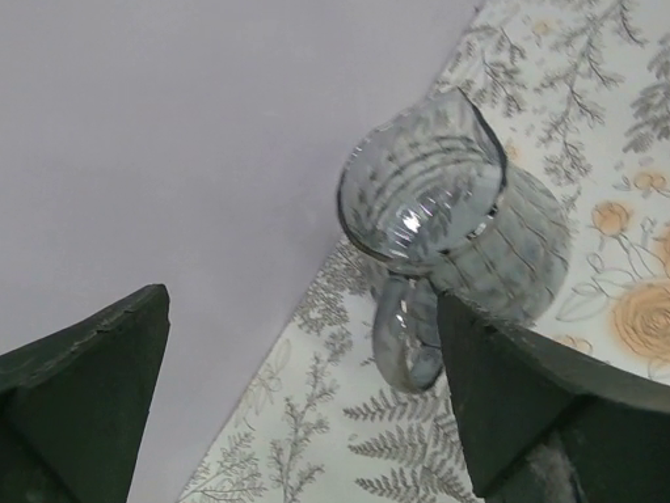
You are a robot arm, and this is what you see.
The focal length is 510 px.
- Farther one, the spot at (x=68, y=160) or the spot at (x=540, y=484)?
- the spot at (x=68, y=160)
- So how far away from us is the spot at (x=28, y=432) in this picture?
- 75 millimeters
- Say the depth of the spot at (x=328, y=451).
- 294 millimeters
- What is the distance between the camera and the spot at (x=349, y=430)?
- 293 millimeters
- How far does the spot at (x=407, y=194) lie from the point of view of this shot?
- 250 millimeters
